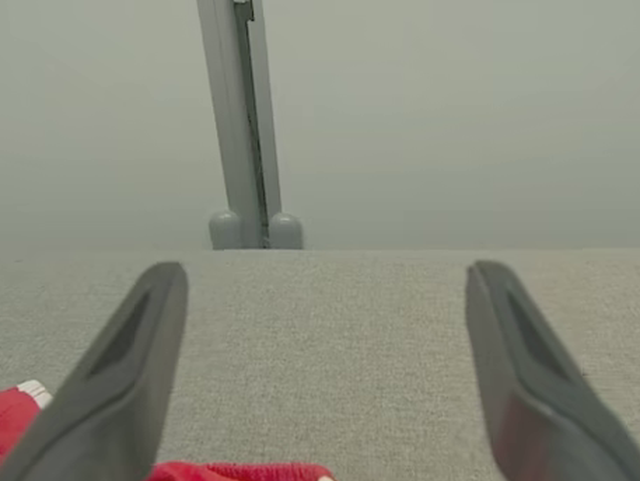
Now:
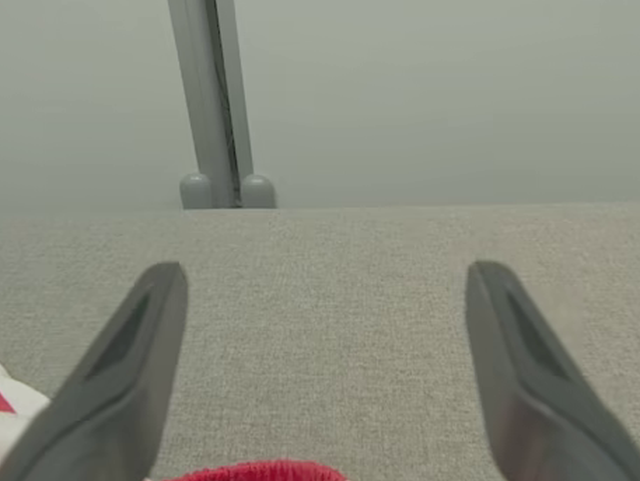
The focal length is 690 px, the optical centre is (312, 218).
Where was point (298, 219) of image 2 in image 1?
[329, 261]
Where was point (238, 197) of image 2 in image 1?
[266, 234]
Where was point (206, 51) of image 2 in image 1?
[239, 94]
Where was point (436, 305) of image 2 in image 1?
[464, 348]
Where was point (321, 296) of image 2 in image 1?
[354, 338]
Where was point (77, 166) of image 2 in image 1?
[112, 202]
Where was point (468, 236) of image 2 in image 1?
hidden
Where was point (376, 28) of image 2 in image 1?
[402, 75]
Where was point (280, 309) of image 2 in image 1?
[316, 350]
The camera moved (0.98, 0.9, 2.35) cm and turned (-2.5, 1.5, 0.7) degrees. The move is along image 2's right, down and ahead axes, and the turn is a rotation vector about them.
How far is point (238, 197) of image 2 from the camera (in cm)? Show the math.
Match in image 1: (266, 234)
Lens distortion: small
With the camera's turn undone = (266, 234) rotated by (2.5, -1.5, -0.7) degrees = (248, 205)
Disparity in x = 248 − 238 = 10 px
Pixels from centre = 248 − 312 = -64 px
Depth = (focal length × move right − pixels from centre × move ahead) / disparity = (690 × 0.98 − (-64) × 2.35) / 10 = (676.2 − (-150.4)) / 10 = 826.6 / 10 = 82.7 cm
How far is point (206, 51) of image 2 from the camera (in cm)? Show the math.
Match in image 1: (239, 94)
Lens distortion: small
With the camera's turn undone = (239, 94) rotated by (2.5, -1.5, -0.7) degrees = (218, 63)
Disparity in x = 218 − 206 = 12 px
Pixels from centre = 218 − 312 = -94 px
Depth = (focal length × move right − pixels from centre × move ahead) / disparity = (690 × 0.98 − (-94) × 2.35) / 12 = (676.2 − (-220.9)) / 12 = 897.1 / 12 = 74.8 cm
